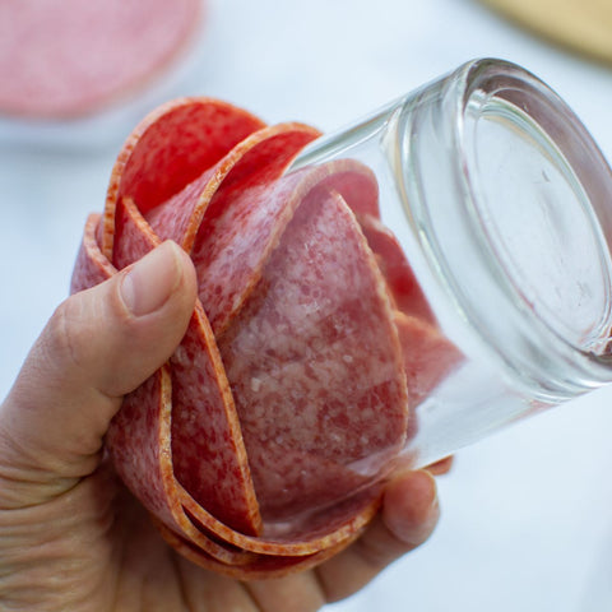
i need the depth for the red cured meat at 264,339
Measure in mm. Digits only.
262
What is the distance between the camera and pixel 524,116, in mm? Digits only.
268
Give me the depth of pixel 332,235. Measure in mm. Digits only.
256
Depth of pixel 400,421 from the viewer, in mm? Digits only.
265
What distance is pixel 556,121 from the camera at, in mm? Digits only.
274
